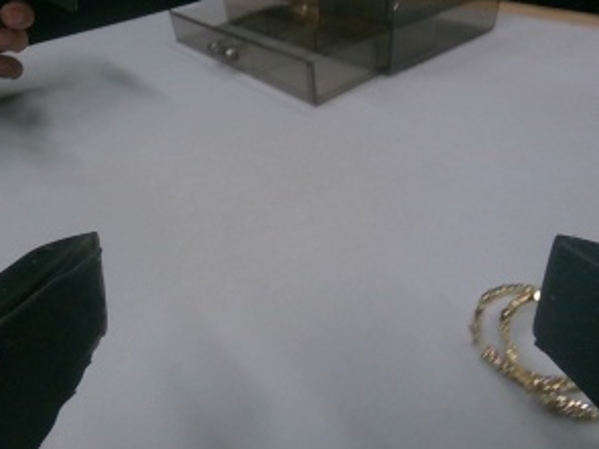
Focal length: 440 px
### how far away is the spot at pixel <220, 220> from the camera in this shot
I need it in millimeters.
221 millimeters

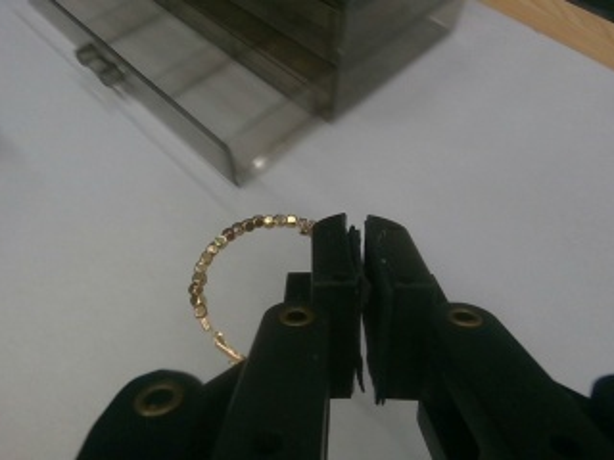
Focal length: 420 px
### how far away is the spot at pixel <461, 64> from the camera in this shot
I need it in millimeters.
279 millimeters

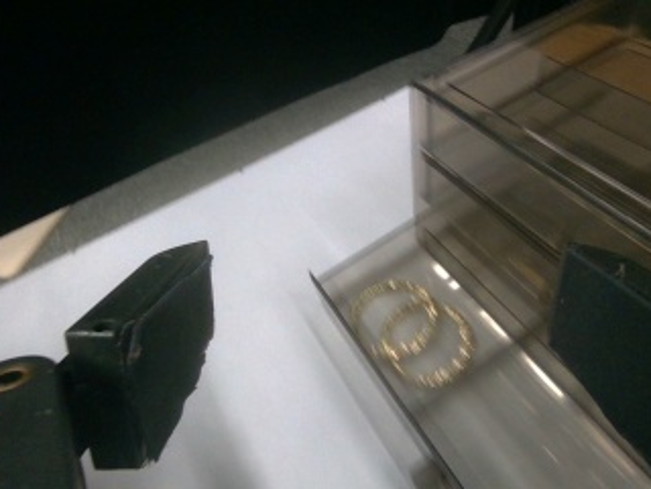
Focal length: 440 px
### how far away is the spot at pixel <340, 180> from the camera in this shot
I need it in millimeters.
299 millimeters

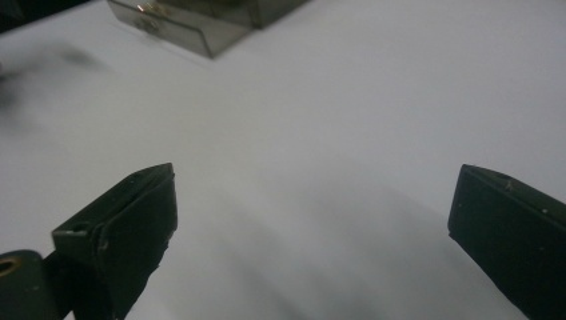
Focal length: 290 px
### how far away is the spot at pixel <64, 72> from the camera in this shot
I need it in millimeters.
321 millimeters

